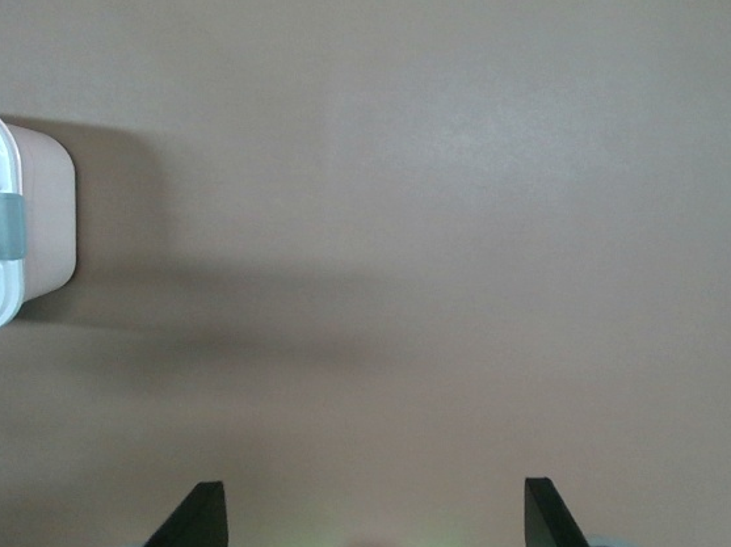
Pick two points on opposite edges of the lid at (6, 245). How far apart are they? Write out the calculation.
True size ≈ 19.6 cm
Opposite edges: (6, 127), (6, 323)
Apparent size = 323 − 127 = 196 px
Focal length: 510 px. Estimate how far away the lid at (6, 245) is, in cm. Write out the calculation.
Depth = focal length × true size / apparent size = 510 × 19.6 / 196 = 51.0 cm
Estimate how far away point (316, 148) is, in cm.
62.5
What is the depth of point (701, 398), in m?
0.697
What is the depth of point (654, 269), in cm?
65.9
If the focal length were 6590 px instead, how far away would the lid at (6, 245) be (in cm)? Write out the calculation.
Depth = focal length × true size / apparent size = 6590 × 19.6 / 196 = 659.0 cm
